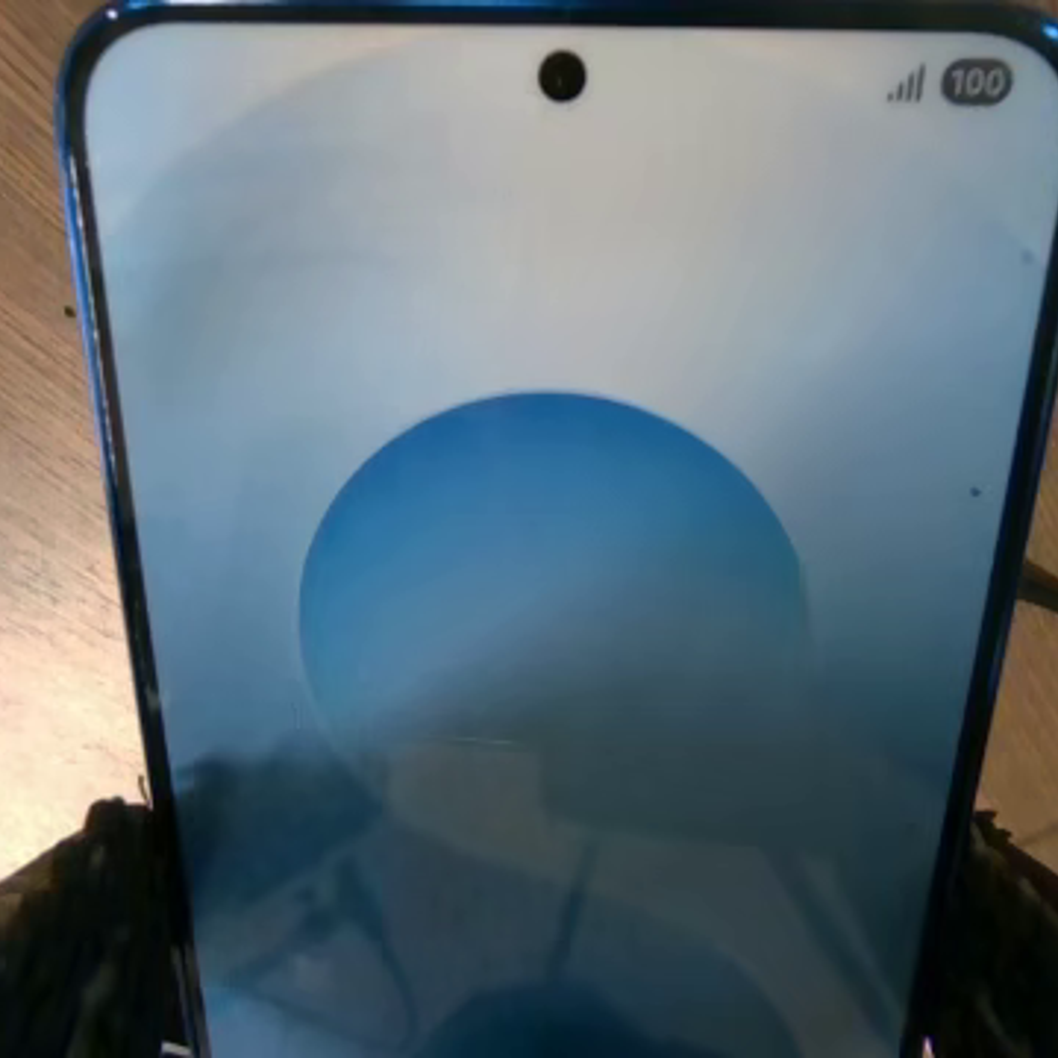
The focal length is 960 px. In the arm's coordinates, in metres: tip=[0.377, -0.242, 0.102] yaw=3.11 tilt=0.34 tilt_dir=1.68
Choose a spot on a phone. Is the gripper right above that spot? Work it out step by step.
Phone: pixel (574, 283)
Where the gripper would land: (563, 868)
Offset right in the image ≈ 0.001 m
Offset up in the image ≈ 0.053 m
Image right, in the arm's axes = (cos(yaw), sin(yaw)) = (cos(3.11), sin(3.11)) = (-1.000, 0.032)
Image up, in the arm's axes = (-sin(yaw), cos(yaw)) = (-0.032, -1.000)
Move = offset right × image right + offset up × image up = 0.001 × (-1.000, 0.032) + 0.053 × (-0.032, -1.000) = (-0.003, -0.053) m
Target = tip + move = (0.377, -0.242) + (-0.003, -0.053) = (0.374, -0.295) m
Length of the move = √((-0.003)² + (-0.053)²) = 0.053 m
Lined up (within 0.02 m)? 0.053 ≥ 0.02, so no
